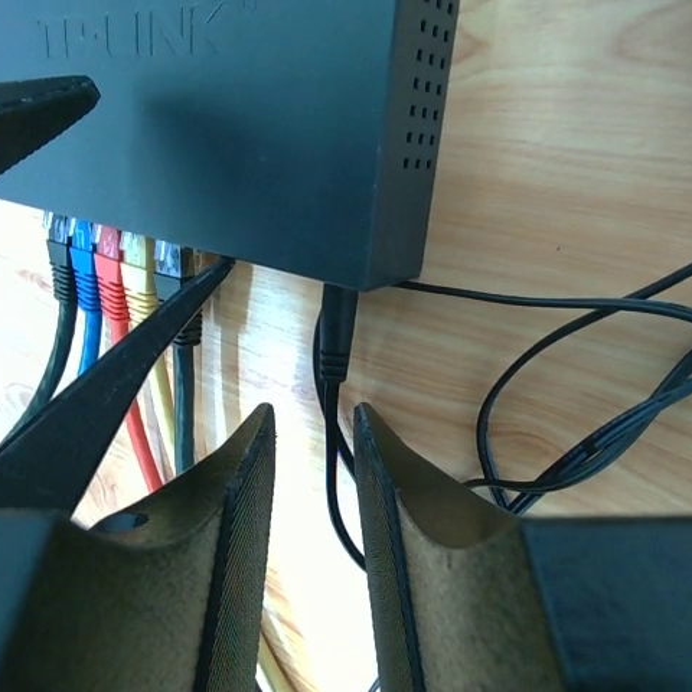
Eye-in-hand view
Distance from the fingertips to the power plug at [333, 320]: 33 millimetres.
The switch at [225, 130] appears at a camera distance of 123 millimetres.
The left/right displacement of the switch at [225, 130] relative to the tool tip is 20 millimetres left.
